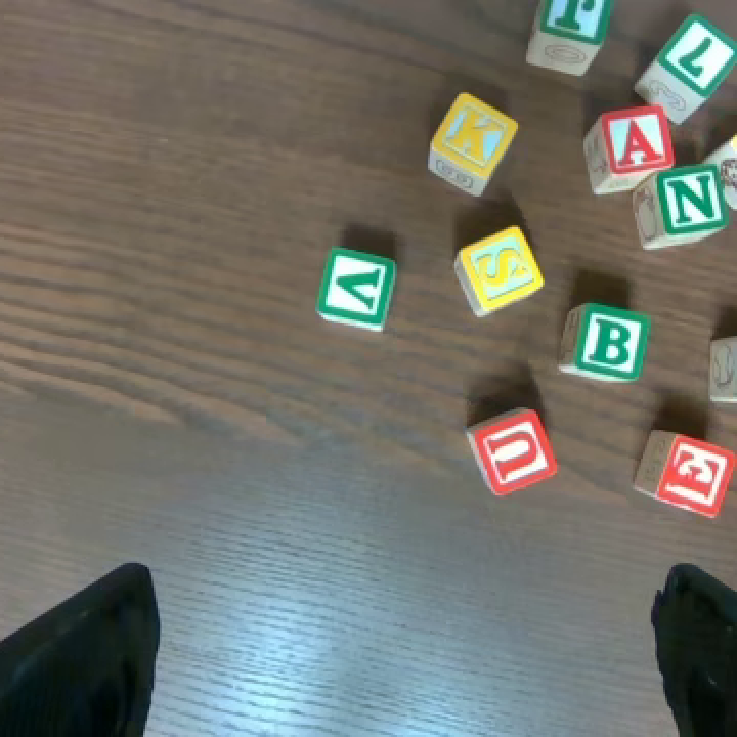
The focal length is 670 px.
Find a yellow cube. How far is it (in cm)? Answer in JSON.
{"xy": [500, 275], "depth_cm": 29.5}
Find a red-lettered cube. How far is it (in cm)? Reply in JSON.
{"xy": [508, 439], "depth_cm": 29.3}
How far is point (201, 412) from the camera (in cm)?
32.3
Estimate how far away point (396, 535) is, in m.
0.322
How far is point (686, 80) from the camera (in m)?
0.298
